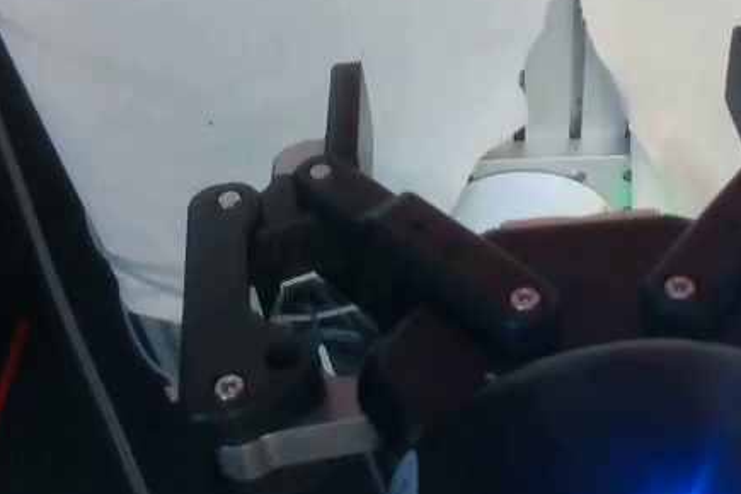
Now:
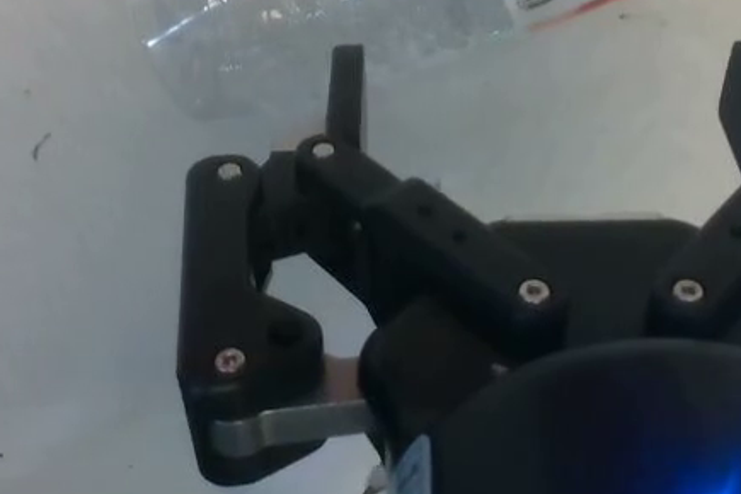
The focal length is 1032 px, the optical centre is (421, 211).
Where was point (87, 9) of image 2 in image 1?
out of view
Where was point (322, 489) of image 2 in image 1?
[439, 173]
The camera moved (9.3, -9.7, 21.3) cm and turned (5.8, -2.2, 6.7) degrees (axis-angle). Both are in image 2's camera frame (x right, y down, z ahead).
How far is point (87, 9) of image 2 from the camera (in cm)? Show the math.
Match in image 1: out of view, so can't triangulate
Depth by eye ~ 36.4 cm
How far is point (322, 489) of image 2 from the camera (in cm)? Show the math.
Match in image 1: (439, 173)
Lens distortion: small
With the camera's turn undone = (439, 173) rotated by (-5.8, 2.2, -6.7) degrees = (480, 273)
Shift in y = 273 - 489 = -216 px
Pixels from centre = 273 - 211 = 62 px
Depth = (focal length * move down - pixels from centre * move ahead) / shift = (1032 * (-9.7) - 62 * 21.3) / (-216) = (-10010.4 - 1320.6) / (-216) = -11331 / (-216) = 52.5 cm
